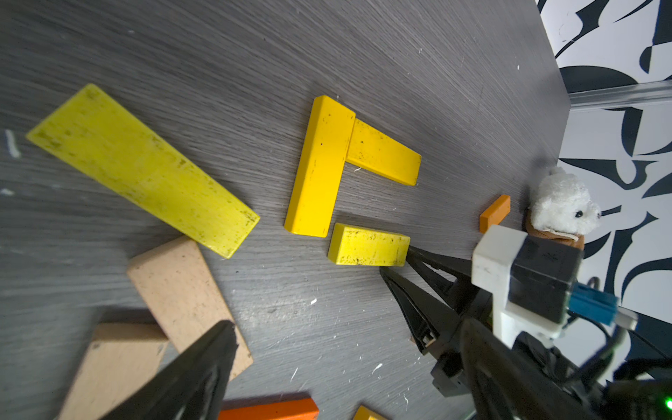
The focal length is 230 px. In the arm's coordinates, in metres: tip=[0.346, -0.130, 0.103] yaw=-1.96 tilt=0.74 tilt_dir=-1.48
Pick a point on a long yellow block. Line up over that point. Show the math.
Long yellow block: pixel (92, 133)
Going straight down, the gripper lands at: (263, 265)
Gap right in the picture ≈ -0.071 m
Gap up in the picture ≈ 0.077 m
Picture right, in the arm's axes = (cos(yaw), sin(yaw)) = (cos(-1.96), sin(-1.96)) = (-0.379, -0.925)
Picture up, in the arm's axes = (-sin(yaw), cos(yaw)) = (0.925, -0.379)
Move = gap right × picture right + gap up × picture up = -0.071 × (-0.379, -0.925) + 0.077 × (0.925, -0.379) = (0.098, 0.036) m
New position = tip + move = (0.346, -0.130) + (0.098, 0.036) = (0.444, -0.094) m
Length of the move = √(0.098² + 0.036²) = 0.104 m
Lined up before moving (within 0.02 m)? 0.104 ≥ 0.02, so no
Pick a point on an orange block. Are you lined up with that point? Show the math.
Orange block: pixel (498, 210)
Going straight down, the gripper lands at: (263, 265)
Gap right in the picture ≈ 0.374 m
Gap up in the picture ≈ -0.009 m (measured parallel to the ground, though from here the point appears above the landing spot)
Picture right, in the arm's axes = (cos(yaw), sin(yaw)) = (cos(-1.96), sin(-1.96)) = (-0.379, -0.925)
Picture up, in the arm's axes = (-sin(yaw), cos(yaw)) = (0.925, -0.379)
Move = gap right × picture right + gap up × picture up = 0.374 × (-0.379, -0.925) + (-0.009) × (0.925, -0.379) = (-0.150, -0.343) m
New position = tip + move = (0.346, -0.130) + (-0.150, -0.343) = (0.196, -0.473) m
Length of the move = √((-0.150)² + (-0.343)²) = 0.374 m
Lined up (within 0.02 m)? 0.374 ≥ 0.02, so no
